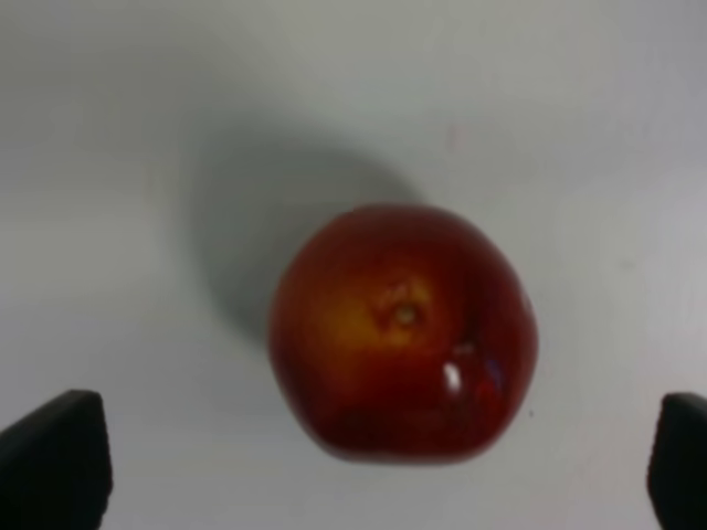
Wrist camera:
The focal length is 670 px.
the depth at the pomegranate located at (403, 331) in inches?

approx. 5.8 in

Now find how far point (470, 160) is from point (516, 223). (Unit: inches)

approx. 1.1 in

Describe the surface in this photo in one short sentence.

It is a plain, pale grey or whitish surface.

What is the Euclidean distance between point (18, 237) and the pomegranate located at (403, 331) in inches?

approx. 5.3 in

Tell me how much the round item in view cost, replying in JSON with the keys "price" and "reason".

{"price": null, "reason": "The price can't be told from the photo."}

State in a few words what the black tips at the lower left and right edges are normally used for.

Gripping and picking up objects.

